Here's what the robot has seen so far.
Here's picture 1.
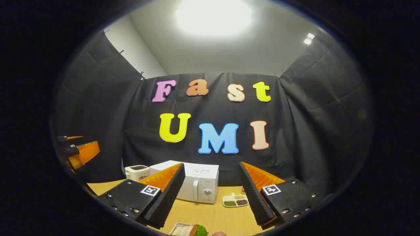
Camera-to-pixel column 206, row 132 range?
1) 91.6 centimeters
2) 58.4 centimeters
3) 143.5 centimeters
1
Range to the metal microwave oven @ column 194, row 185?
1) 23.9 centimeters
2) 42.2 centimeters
2
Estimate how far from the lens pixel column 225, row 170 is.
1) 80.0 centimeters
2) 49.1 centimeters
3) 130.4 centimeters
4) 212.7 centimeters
1
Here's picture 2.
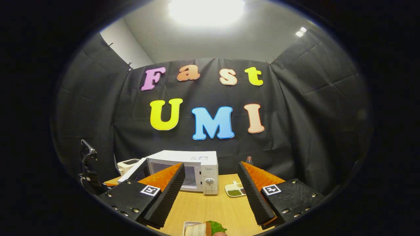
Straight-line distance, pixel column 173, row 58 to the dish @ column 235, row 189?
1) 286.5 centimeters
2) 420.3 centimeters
1
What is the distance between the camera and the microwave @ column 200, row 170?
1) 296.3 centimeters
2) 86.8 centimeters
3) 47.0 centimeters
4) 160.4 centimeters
3
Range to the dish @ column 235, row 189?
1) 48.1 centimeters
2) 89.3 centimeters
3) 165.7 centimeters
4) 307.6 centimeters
1
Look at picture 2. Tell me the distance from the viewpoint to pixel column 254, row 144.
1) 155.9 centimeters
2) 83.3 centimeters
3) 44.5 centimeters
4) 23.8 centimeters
2
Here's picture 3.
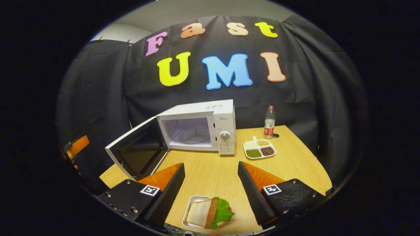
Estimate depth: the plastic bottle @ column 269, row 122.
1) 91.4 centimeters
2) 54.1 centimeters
2
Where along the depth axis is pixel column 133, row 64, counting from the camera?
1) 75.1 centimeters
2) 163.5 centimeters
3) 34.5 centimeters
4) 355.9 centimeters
1
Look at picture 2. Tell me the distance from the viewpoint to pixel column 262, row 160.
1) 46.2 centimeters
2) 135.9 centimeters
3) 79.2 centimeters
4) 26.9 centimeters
3
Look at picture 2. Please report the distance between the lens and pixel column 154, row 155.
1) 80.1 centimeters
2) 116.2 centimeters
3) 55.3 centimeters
3
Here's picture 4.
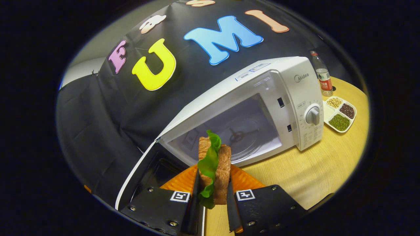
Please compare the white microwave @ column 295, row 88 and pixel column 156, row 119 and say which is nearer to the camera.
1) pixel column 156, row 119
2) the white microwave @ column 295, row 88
2
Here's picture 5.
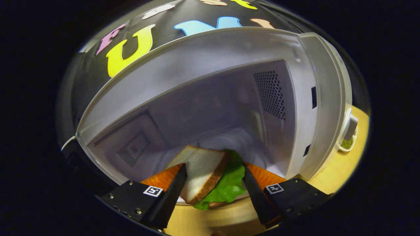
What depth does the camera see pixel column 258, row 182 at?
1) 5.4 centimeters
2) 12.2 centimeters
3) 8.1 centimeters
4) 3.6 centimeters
3
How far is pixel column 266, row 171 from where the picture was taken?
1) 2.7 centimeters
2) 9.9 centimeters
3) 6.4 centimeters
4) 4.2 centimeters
2
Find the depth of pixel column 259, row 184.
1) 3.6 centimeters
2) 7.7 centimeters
2
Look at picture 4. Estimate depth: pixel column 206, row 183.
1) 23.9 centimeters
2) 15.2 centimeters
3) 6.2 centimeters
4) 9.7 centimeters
4
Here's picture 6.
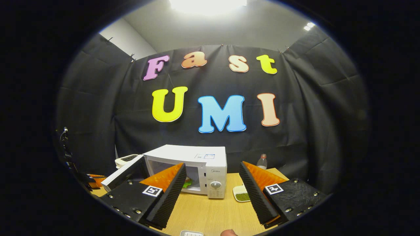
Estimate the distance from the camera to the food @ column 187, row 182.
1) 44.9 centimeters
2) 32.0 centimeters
1
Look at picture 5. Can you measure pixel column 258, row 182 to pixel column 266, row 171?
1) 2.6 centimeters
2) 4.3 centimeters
1
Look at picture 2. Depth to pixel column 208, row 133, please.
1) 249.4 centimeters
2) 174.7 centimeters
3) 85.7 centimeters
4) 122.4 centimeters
3
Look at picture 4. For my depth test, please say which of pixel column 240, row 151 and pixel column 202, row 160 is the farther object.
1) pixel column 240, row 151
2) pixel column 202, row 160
1
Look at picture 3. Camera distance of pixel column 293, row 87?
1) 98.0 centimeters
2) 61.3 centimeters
2
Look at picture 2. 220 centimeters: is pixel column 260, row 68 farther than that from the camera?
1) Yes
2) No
2
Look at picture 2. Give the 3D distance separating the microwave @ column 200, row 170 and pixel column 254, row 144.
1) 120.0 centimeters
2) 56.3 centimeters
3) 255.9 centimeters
2
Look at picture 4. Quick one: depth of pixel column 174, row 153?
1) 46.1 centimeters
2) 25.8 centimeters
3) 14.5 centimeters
2
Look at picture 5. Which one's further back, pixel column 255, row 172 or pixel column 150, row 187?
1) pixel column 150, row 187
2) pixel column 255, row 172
2
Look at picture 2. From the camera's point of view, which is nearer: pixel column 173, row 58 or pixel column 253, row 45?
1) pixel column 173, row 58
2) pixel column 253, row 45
2
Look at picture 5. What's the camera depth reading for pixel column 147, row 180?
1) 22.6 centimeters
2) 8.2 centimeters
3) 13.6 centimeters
2
